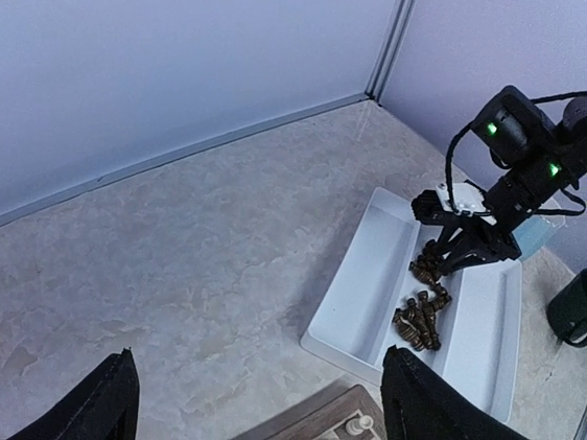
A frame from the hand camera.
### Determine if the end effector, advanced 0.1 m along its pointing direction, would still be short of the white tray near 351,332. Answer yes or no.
yes

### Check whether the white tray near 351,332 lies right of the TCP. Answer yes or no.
yes

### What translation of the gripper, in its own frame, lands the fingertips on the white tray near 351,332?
0.110 m to the right, 0.229 m down, 0.214 m forward

